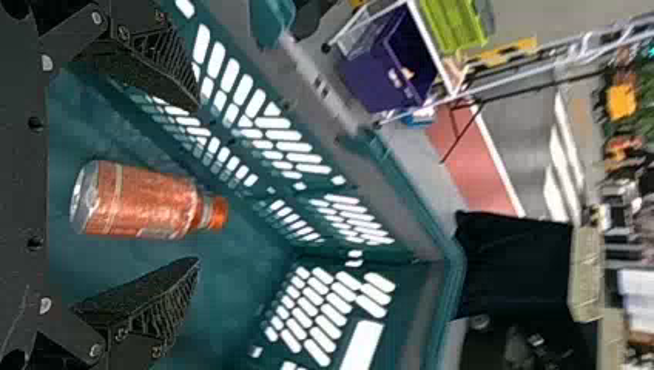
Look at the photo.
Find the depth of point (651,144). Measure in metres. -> 6.4
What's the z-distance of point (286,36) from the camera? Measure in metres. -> 0.2
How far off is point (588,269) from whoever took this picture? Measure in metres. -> 2.4
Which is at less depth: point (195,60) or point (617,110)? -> point (195,60)
